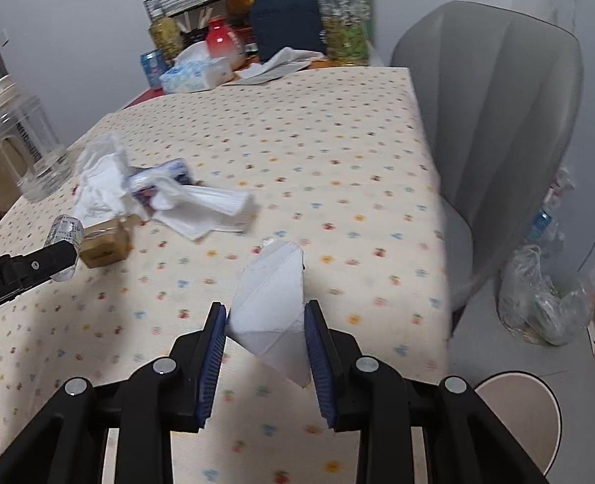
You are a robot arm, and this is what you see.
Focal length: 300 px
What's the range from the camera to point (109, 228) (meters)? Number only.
0.23

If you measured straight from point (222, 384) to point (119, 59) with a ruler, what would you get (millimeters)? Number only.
1317

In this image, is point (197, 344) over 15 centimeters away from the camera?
no

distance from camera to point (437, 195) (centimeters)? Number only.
25

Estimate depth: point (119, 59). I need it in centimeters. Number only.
91

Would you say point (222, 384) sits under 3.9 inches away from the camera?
no

